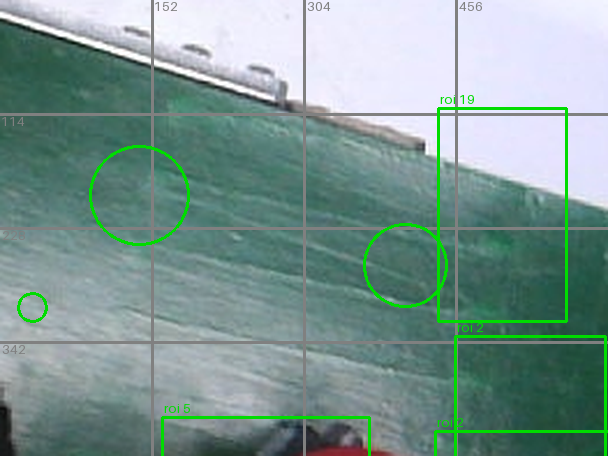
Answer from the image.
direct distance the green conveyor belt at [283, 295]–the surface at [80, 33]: 7 centimeters
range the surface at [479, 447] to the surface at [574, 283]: 4 centimeters
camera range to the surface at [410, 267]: 24 centimeters
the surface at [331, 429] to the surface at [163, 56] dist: 9 centimeters
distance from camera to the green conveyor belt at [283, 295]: 24 centimeters
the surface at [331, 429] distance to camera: 23 centimeters
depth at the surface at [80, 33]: 24 centimeters
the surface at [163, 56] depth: 24 centimeters
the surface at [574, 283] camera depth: 25 centimeters
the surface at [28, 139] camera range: 24 centimeters
